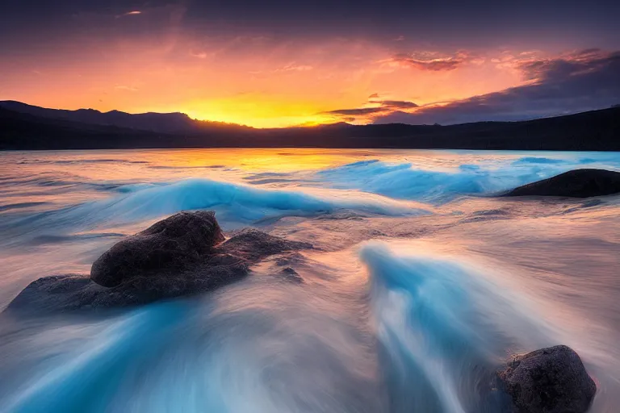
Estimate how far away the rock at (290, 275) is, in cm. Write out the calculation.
Edge pixels: (281, 269), (303, 282)
Real size ≈ 31.6 cm
Size in pixels = √((303 - 281)² + (282 - 269)²) = 26 px
Focal length ≈ 370 px
Distance = focal length × real size / size in pixels = 370 × 31.6 / 26 = 449.7 cm
